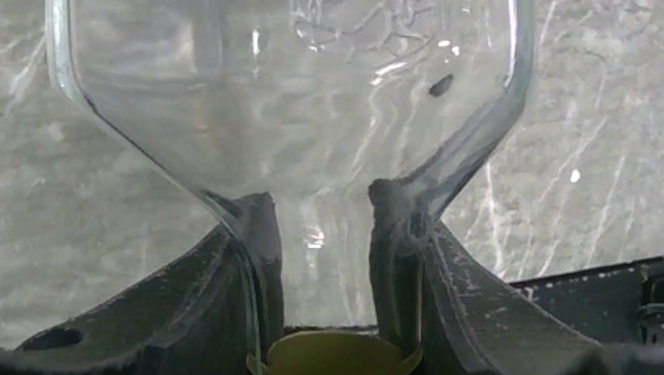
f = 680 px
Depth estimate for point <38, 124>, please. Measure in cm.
29.7 cm
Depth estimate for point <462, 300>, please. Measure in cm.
9.1 cm
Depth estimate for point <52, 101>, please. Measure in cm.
29.8 cm
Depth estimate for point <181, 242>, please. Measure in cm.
34.0 cm
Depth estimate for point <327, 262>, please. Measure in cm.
12.0 cm
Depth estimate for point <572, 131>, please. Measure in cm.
48.1 cm
